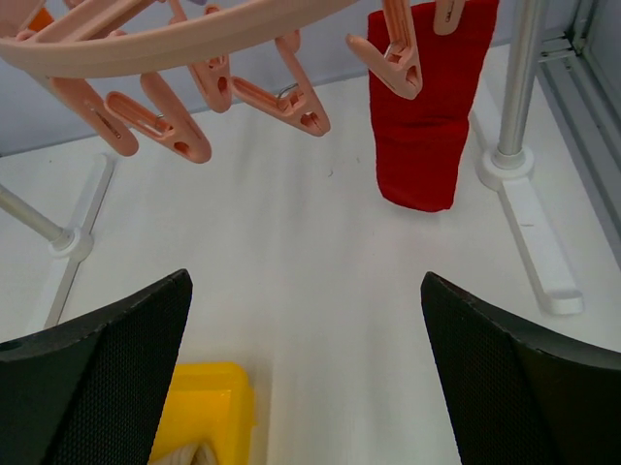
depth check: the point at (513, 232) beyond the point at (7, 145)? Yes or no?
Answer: no
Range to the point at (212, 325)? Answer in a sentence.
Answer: The distance between the lens and the point at (212, 325) is 46.0cm.
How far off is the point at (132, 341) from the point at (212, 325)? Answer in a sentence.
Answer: The vector from the point at (212, 325) to the point at (132, 341) has a length of 37.7cm.
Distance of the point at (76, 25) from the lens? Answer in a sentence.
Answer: Along the camera's viewing axis, the point at (76, 25) is 16.1cm out.
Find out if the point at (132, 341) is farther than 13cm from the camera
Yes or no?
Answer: no
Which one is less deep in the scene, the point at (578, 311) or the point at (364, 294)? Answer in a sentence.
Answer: Weighing the point at (578, 311) against the point at (364, 294) for camera distance, the nearer is the point at (578, 311).
